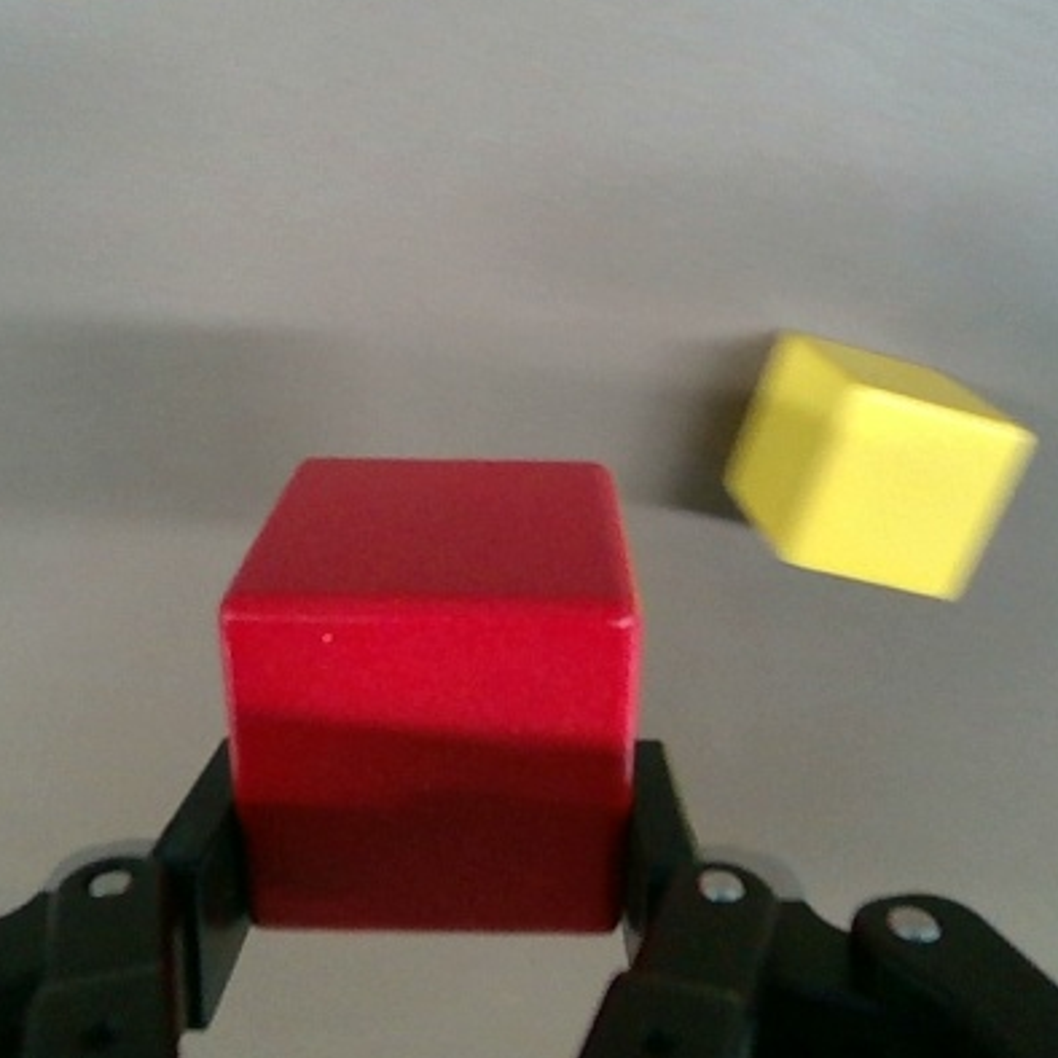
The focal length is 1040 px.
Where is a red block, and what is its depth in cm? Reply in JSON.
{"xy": [430, 621], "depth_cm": 12.0}
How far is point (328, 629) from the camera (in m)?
0.12
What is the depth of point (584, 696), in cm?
12.3
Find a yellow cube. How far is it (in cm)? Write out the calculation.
Pixel: (871, 465)
Opposite edges: (744, 422), (998, 517)
Span in pixels = √((998 - 744)² + (517 - 422)²) = 271 px
Physical span ≈ 7.1 cm
Distance = focal length · physical span / span in pixels = 1040 · 7.1 / 271 = 27.2 cm
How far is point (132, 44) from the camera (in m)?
0.25
